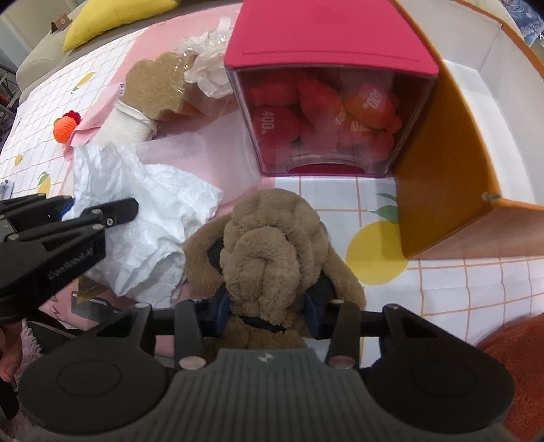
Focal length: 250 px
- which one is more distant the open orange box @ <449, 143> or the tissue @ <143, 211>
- the tissue
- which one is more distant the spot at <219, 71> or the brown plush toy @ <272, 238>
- the spot at <219, 71>
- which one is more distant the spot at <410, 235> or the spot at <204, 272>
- the spot at <410, 235>
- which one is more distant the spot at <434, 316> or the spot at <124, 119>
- the spot at <124, 119>
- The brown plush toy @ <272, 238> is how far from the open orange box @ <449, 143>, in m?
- 0.108 m
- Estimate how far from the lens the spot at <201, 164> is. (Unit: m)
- 0.230 m
